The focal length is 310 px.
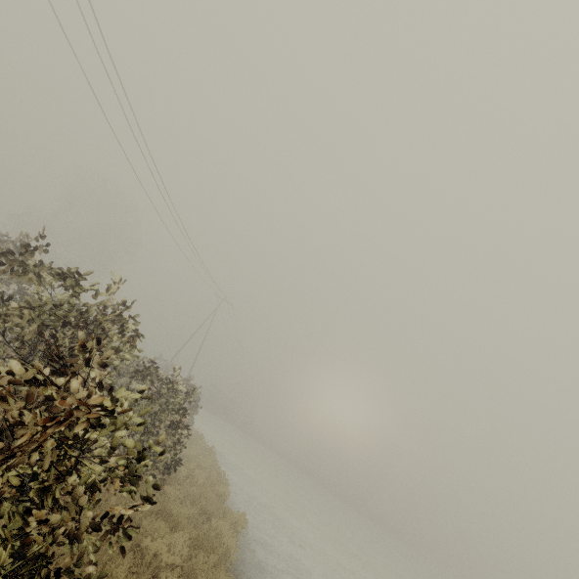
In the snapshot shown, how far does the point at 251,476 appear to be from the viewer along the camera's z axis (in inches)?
876

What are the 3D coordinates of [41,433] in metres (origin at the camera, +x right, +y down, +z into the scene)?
(-1.64, 0.96, 2.11)

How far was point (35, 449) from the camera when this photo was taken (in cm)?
221

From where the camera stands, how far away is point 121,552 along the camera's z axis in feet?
10.3

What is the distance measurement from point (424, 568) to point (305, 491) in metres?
18.1

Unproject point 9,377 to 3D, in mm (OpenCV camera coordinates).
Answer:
(-2139, 673, 2446)

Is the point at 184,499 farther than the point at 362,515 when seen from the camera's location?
No

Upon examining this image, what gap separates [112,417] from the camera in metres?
2.89

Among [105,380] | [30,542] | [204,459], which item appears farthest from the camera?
[204,459]

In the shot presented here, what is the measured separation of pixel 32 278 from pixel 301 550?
15.2 m

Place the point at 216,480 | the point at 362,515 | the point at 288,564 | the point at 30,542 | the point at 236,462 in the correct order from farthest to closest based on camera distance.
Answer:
the point at 362,515 > the point at 236,462 > the point at 216,480 > the point at 288,564 > the point at 30,542

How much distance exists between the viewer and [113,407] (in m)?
2.80

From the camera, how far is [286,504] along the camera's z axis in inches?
839

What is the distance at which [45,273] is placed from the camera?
5766mm

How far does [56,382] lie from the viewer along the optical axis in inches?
105

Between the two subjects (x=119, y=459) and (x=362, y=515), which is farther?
(x=362, y=515)

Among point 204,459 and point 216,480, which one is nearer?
point 216,480
